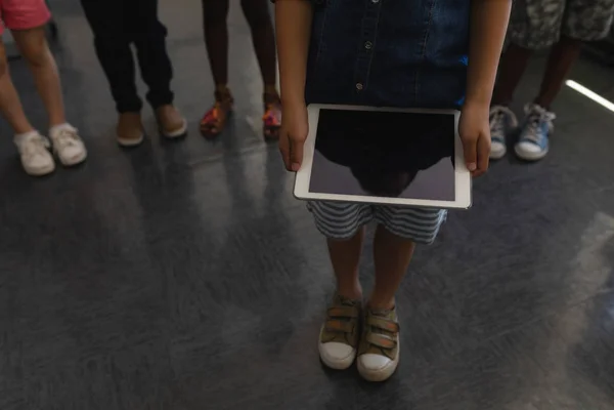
1. Which has more distance from the camera: the brown shoe seen at <379, 345> or the digital tablet seen at <384, 158>?
the brown shoe
2. Which has more distance from the camera: the striped shorts or the spot at pixel <8, 265>?
the spot at pixel <8, 265>
3. Which has more distance from the camera: the spot at pixel <410, 339> or the spot at pixel <521, 54>?
the spot at pixel <521, 54>
4. Distance, the brown shoe seen at <379, 345> to the striped shorts seen at <381, 214>? Give it in meters.
0.29 metres
5. Length of the straight line joining the digital tablet seen at <384, 158> and the spot at pixel <471, 234>? Give it in meters.
0.67 metres
